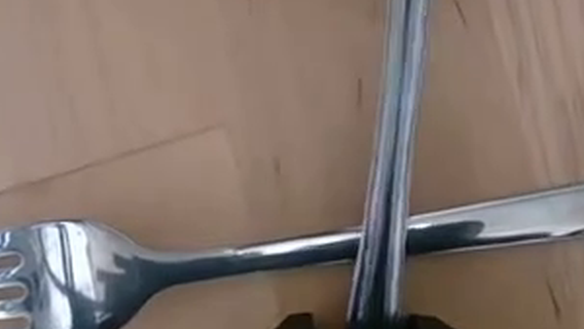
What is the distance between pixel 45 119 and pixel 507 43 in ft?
0.246

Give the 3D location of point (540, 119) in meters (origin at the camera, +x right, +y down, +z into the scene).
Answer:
(0.038, -0.007, 0.097)

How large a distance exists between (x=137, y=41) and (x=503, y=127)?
6.0 cm

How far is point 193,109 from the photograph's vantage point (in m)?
0.104

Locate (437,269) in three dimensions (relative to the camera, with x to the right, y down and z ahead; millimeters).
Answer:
(23, 17, 98)

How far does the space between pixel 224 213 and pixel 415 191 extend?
0.031 metres

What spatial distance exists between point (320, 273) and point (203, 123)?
0.100 ft

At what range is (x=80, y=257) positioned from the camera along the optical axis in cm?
10.2

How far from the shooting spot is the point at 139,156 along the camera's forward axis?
0.342 ft

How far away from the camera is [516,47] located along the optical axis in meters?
0.098

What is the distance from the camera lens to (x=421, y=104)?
99mm

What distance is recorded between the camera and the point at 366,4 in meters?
0.101

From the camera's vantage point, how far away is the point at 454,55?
0.325 feet

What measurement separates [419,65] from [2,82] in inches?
2.68

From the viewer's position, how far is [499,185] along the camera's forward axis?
97mm

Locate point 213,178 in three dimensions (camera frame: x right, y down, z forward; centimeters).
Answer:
(-1.3, 0.2, 10.3)

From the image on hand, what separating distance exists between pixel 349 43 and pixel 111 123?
4.0 centimetres

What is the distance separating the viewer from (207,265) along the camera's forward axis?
3.97 inches
